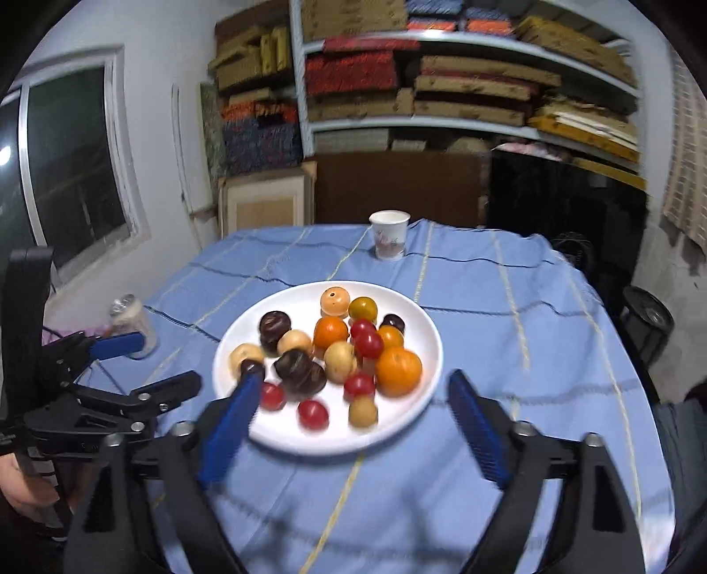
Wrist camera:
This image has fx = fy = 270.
[INFO] farther from lens, point (488, 177) or point (124, 344): point (488, 177)
[INFO] farther from lens, point (513, 144) or point (292, 224): point (292, 224)
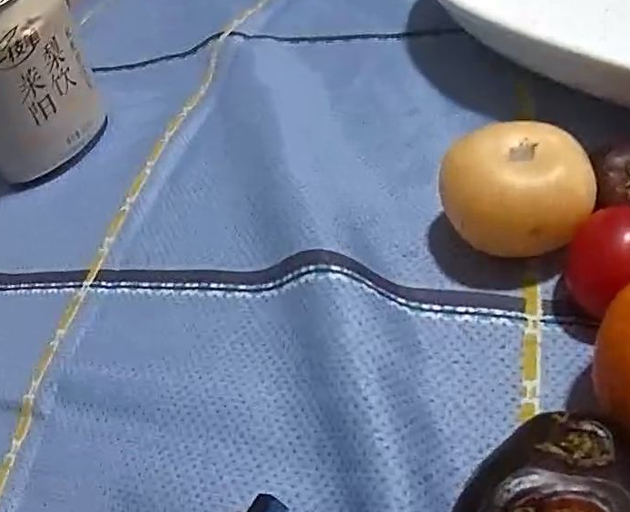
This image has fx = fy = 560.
[INFO] farther from lens, point (333, 298) or point (222, 55): point (222, 55)
[INFO] farther from lens, point (394, 74) or point (41, 467): point (394, 74)
